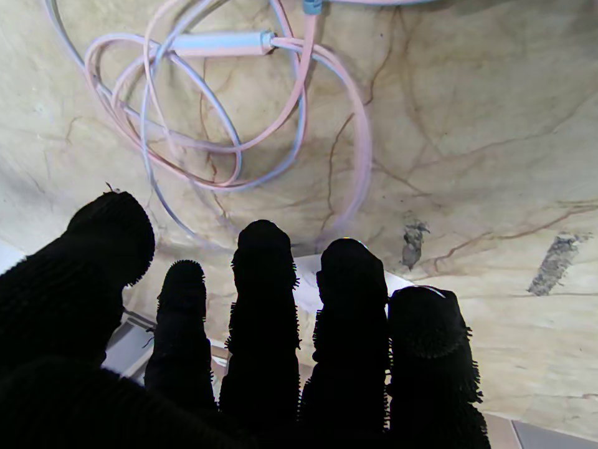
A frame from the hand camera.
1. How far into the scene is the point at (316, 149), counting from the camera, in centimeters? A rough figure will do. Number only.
14
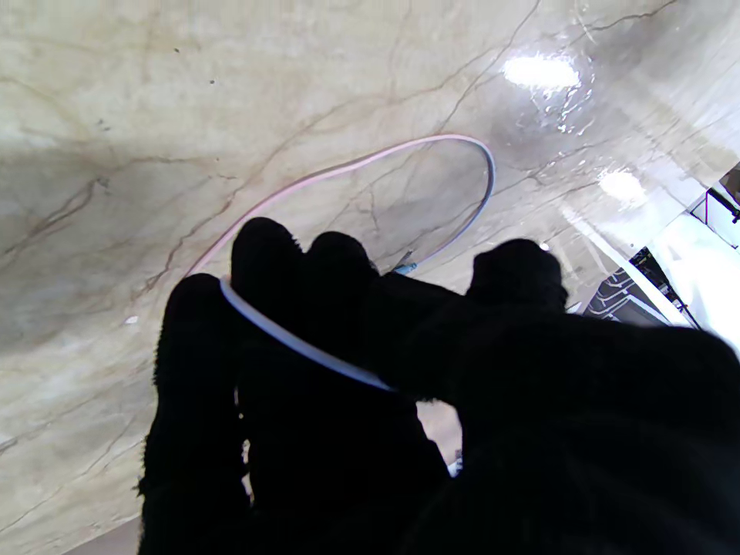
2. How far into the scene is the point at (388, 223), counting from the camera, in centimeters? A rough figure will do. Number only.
25
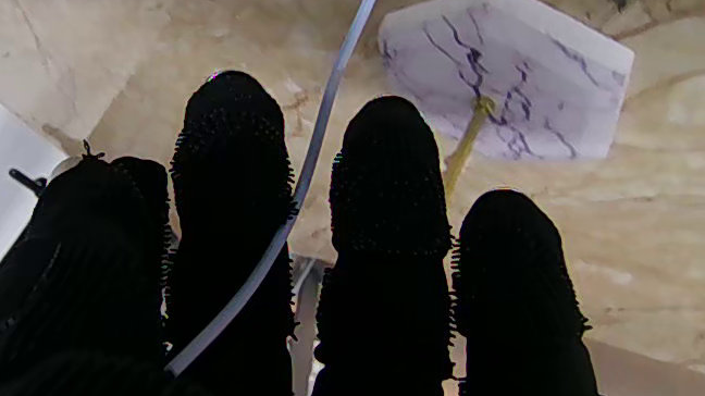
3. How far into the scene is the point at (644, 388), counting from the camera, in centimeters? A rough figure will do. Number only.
48
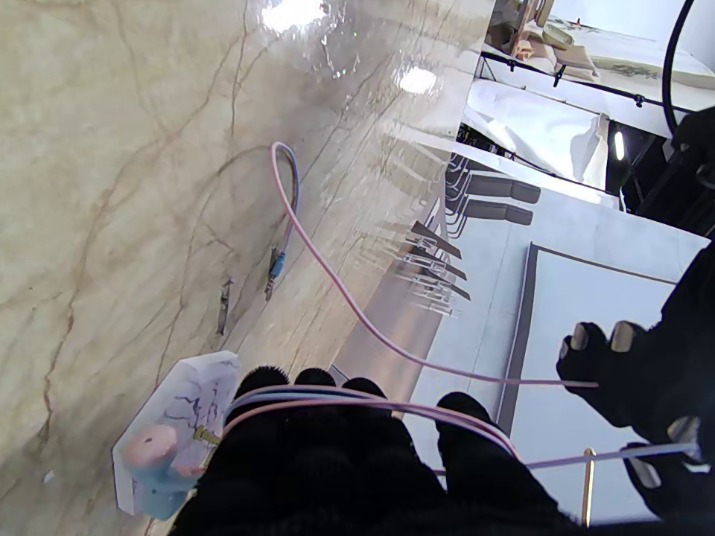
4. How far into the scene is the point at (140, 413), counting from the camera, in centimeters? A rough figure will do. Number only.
22
